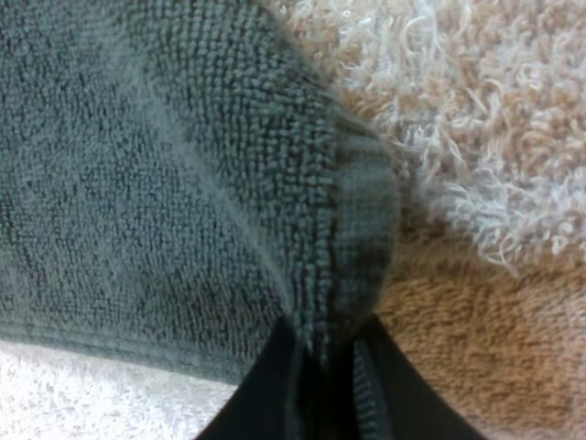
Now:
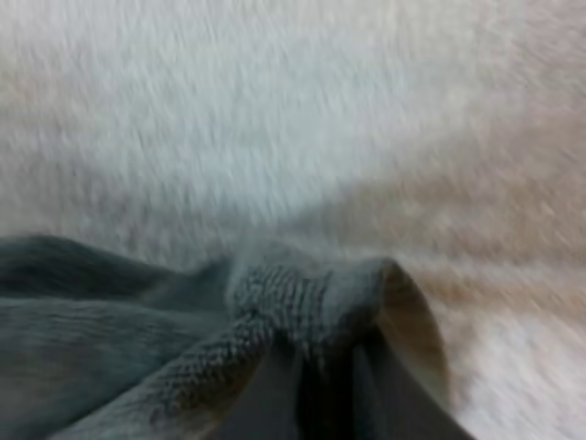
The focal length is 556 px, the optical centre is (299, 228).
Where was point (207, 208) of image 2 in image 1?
out of view
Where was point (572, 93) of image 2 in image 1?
out of view
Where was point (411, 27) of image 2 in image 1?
out of view
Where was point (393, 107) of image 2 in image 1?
out of view
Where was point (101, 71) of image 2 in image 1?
out of view
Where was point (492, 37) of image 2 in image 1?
out of view
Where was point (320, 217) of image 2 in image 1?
out of view
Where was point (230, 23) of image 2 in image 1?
out of view
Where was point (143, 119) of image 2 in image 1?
out of view
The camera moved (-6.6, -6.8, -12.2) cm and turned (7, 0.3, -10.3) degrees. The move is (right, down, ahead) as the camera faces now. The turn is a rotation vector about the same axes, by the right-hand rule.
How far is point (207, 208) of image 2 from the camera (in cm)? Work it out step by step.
Same point in image 1: out of view, so can't triangulate
Depth by eye ≈ 30.8 cm
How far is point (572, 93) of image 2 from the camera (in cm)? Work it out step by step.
Same point in image 1: out of view, so can't triangulate
Depth by eye ≈ 24.5 cm
